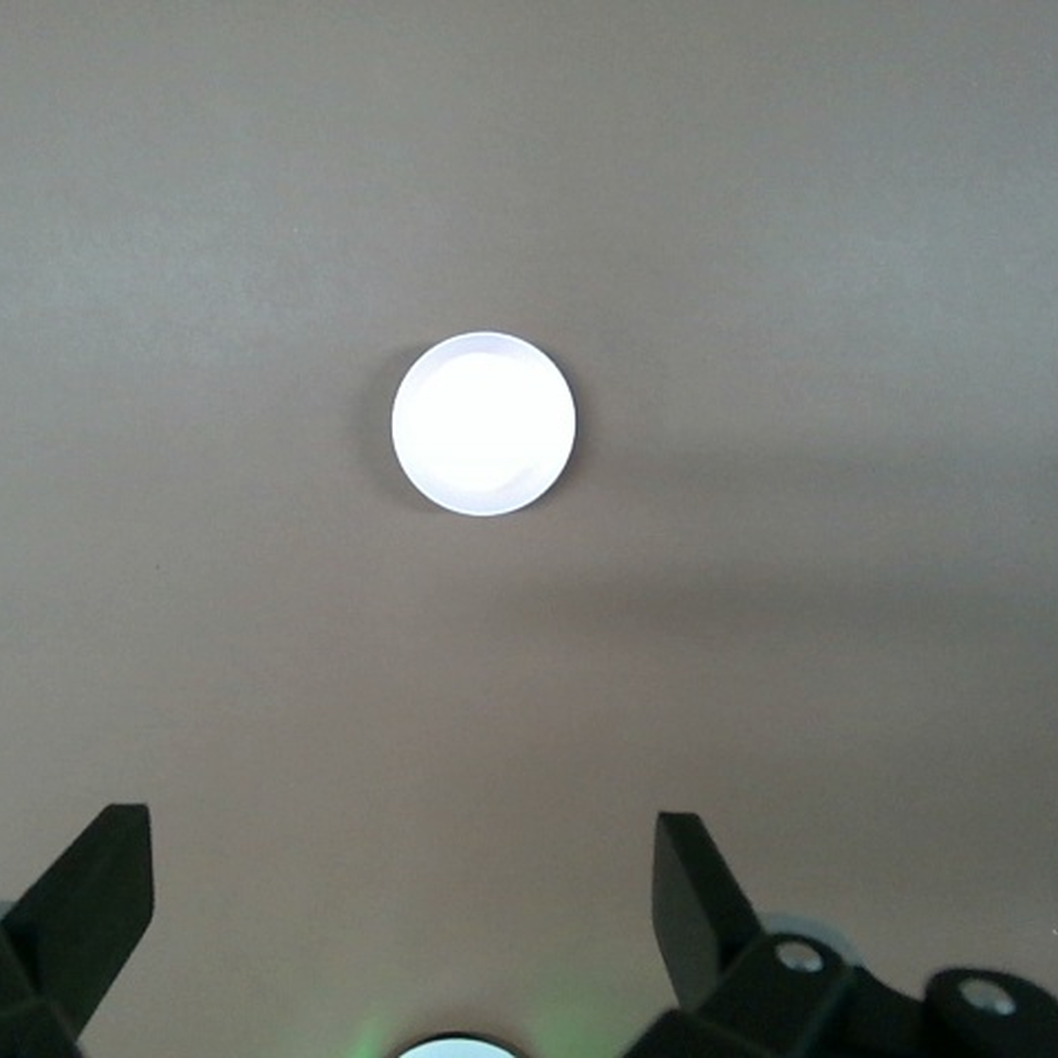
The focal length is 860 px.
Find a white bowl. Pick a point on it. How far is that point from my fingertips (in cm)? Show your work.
Where the fingertips would meet: pixel (405, 861), depth: about 16.4 cm
White bowl: pixel (483, 426), depth: about 60.0 cm
Forward = object depth - fingertip depth = 60.0 - 16.4 = 43.6 cm
Right of the fingertips: about 2.8 cm
Down from the fingertips: about -14.1 cm
Straight-line distance = sqrt(forward^2 + right^2 + down^2) = sqrt(43.6^2 + 2.8^2 + (-14.1)^2) = 45.9 cm
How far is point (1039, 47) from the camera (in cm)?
55.4
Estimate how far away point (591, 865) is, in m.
0.662
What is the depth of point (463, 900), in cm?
66.8
